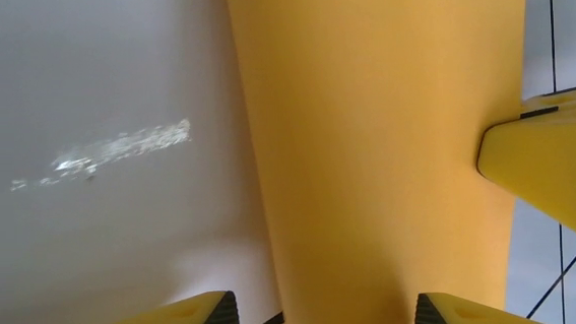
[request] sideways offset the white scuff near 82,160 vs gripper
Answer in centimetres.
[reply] 5.2 centimetres to the left
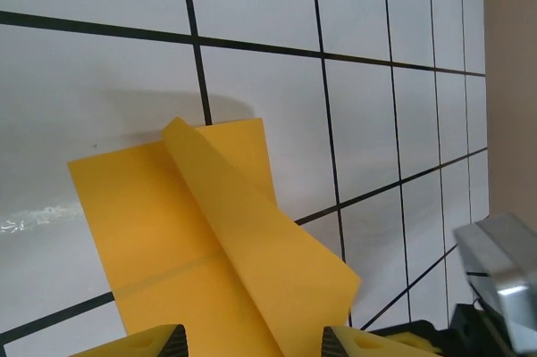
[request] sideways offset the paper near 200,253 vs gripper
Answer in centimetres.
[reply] 2.5 centimetres to the left
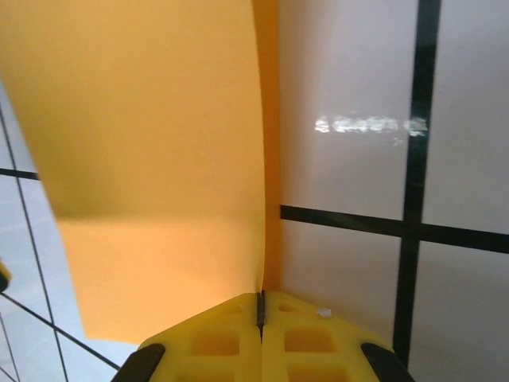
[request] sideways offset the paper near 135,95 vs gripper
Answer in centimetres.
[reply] 4.0 centimetres to the left
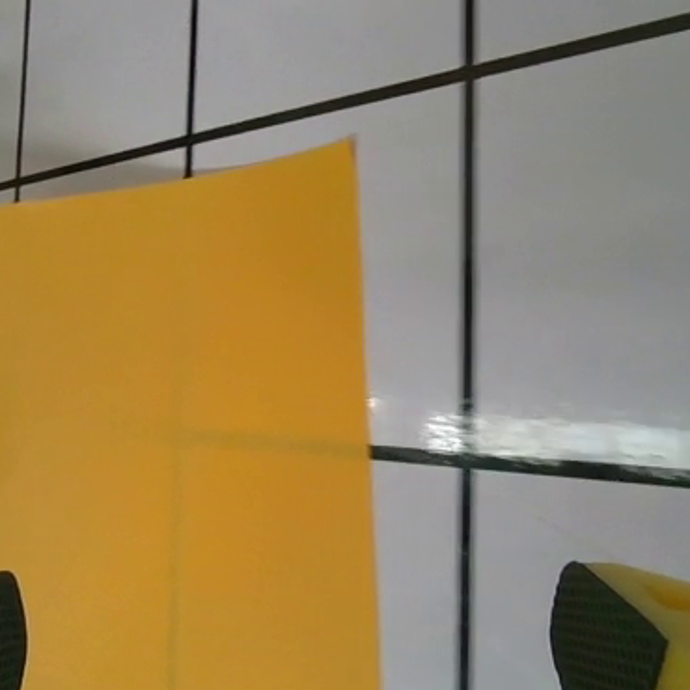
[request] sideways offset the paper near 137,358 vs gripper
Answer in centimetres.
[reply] 4.9 centimetres to the left
